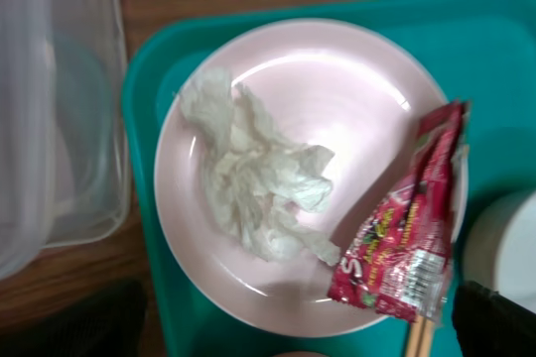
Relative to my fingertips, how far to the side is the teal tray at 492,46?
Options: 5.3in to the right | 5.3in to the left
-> 5.3in to the right
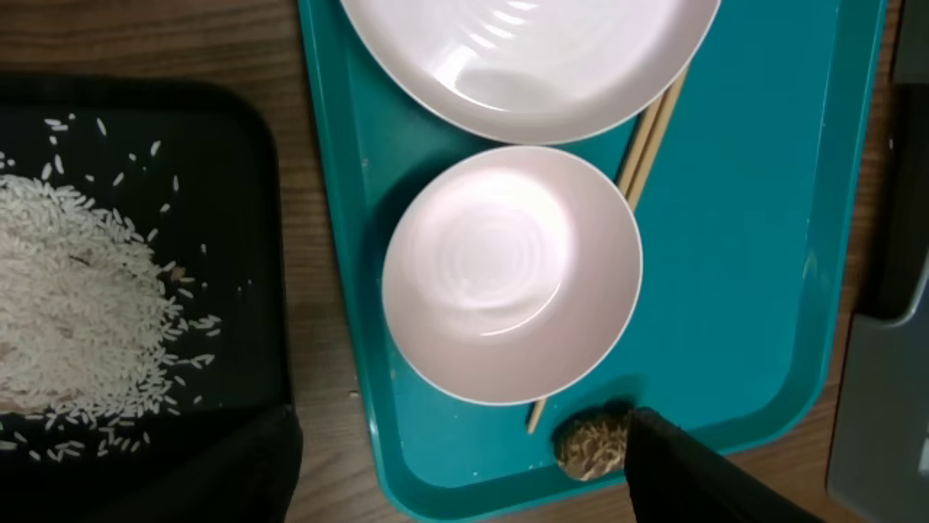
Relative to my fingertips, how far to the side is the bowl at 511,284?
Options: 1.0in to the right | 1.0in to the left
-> 1.0in to the right
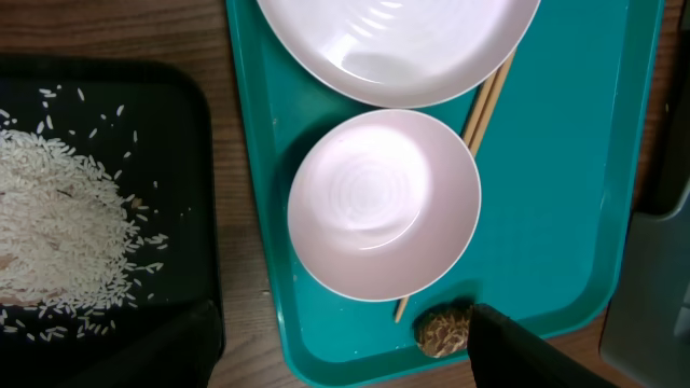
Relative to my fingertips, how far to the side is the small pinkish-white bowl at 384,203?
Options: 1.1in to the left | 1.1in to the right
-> 1.1in to the right
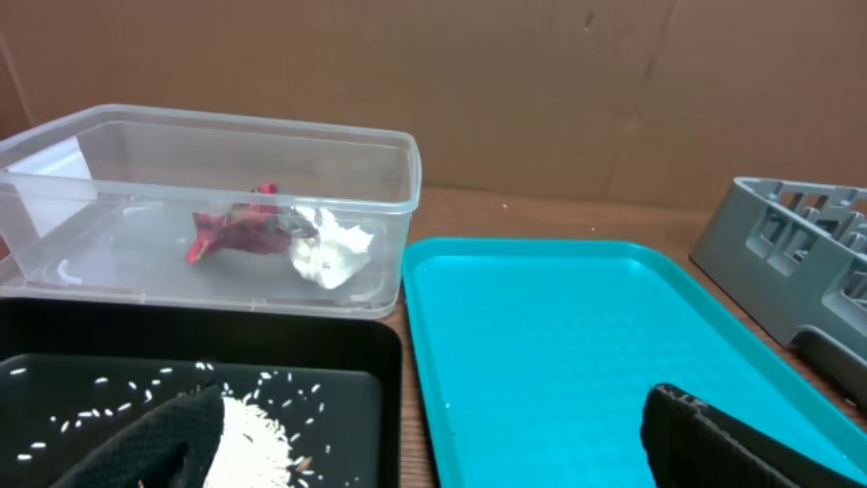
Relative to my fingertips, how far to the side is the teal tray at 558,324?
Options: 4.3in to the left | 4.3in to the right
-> 4.3in to the right
